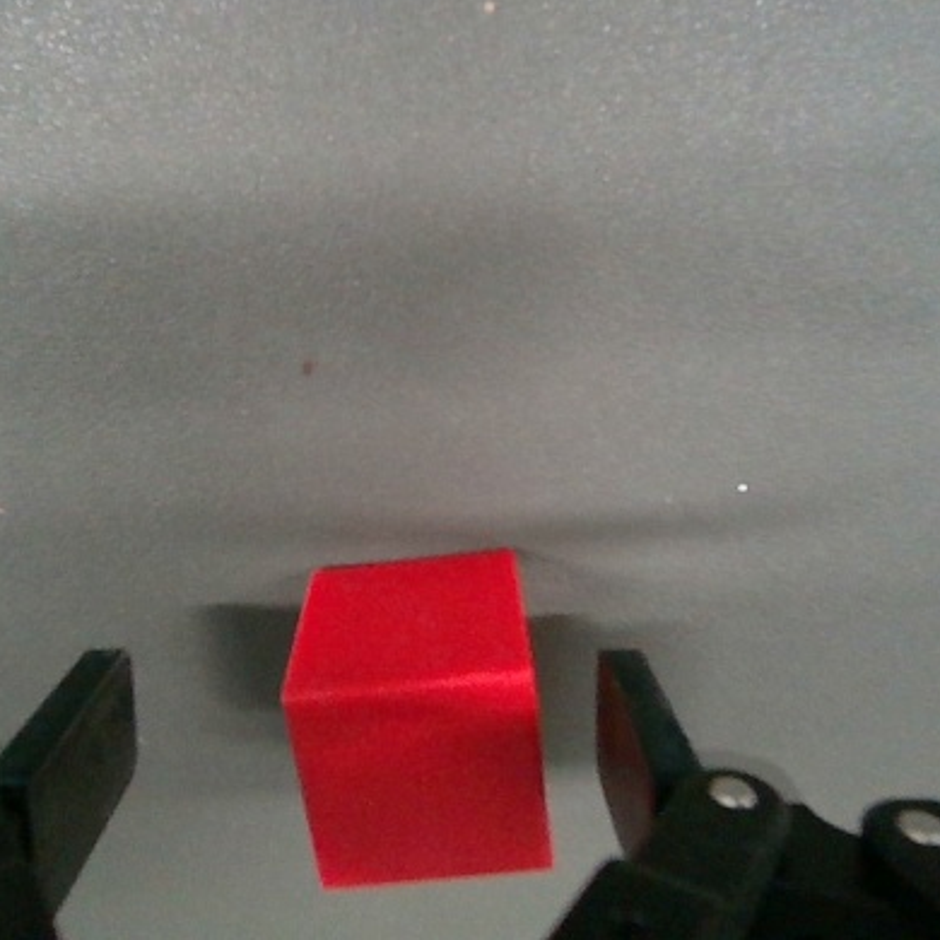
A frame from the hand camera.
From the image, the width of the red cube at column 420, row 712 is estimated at 1.3 in.
